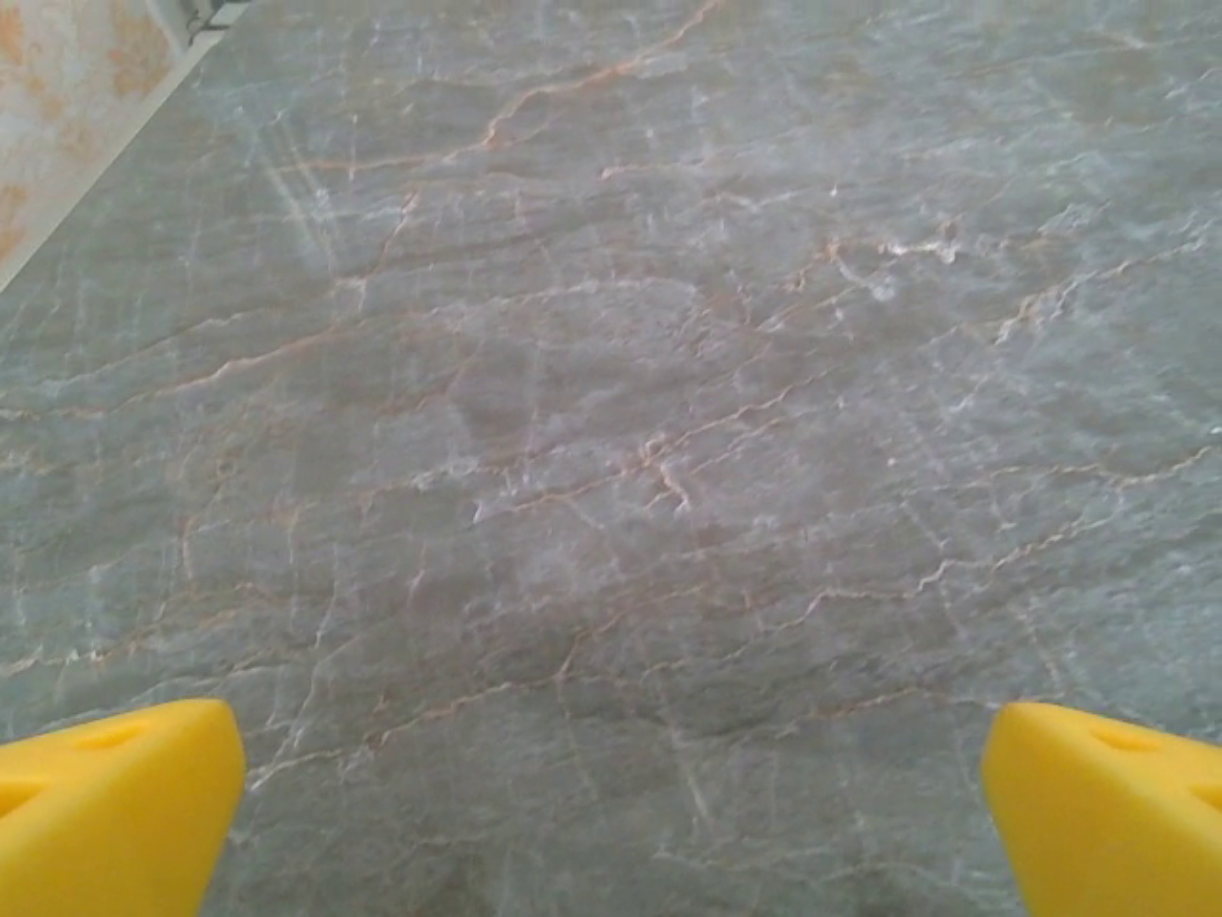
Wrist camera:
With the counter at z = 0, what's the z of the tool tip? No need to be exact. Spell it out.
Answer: Five centimetres.
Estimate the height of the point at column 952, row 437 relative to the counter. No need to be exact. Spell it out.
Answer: Zero centimetres.
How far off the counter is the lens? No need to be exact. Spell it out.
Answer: Fifteen centimetres.
